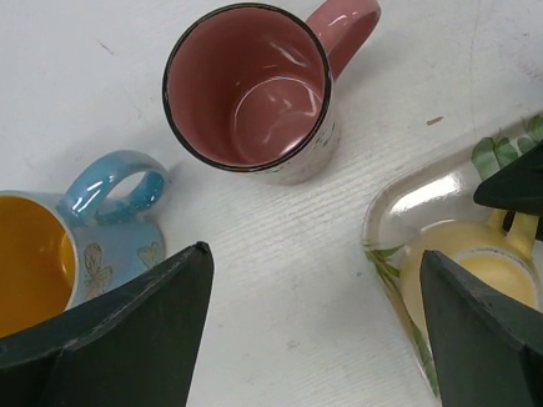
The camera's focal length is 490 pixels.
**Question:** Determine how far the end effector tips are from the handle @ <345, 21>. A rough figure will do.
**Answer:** 16 cm

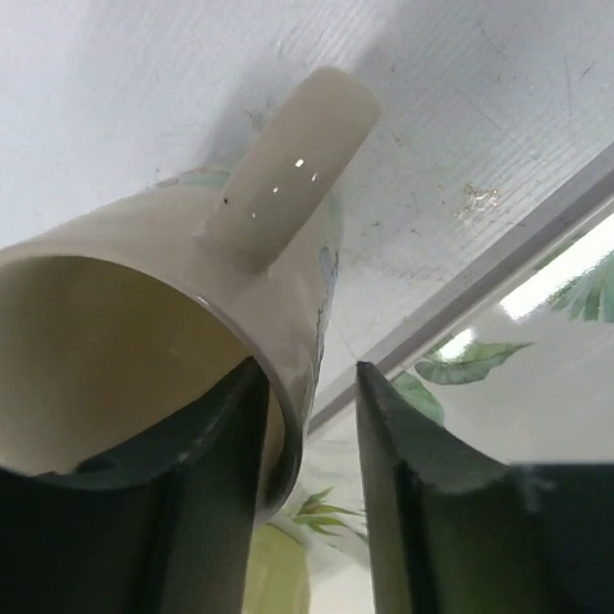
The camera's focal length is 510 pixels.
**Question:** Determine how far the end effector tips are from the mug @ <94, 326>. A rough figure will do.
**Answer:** 7 cm

